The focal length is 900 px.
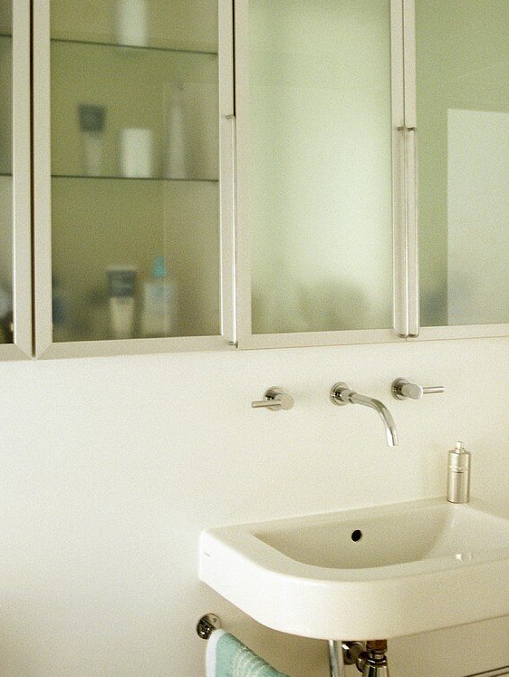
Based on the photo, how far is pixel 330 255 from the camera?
6.17 ft

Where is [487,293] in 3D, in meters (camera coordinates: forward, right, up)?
(2.04, 0.52, 0.10)

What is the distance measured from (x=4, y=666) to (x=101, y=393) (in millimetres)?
534

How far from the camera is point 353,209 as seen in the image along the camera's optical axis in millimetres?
1903

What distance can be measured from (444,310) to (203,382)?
22.5 inches

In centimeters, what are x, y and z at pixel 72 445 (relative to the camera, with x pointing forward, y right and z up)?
(169, -34, -20)

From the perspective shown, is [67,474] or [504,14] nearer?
[67,474]

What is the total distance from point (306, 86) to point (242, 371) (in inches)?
23.2

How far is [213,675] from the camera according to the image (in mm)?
1696

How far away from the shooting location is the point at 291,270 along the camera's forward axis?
1.83m

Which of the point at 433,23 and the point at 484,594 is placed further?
the point at 433,23

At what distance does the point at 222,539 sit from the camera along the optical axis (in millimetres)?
1739

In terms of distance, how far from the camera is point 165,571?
1.78 metres

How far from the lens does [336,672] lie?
1707 millimetres

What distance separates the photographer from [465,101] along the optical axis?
2.00 meters

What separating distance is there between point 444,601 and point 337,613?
0.21 m

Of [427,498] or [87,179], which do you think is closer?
[87,179]

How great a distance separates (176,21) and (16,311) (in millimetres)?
624

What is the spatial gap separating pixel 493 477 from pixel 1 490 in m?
1.15

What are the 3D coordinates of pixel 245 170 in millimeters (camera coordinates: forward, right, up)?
(1762, -17, 324)

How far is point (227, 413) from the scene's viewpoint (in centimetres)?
183
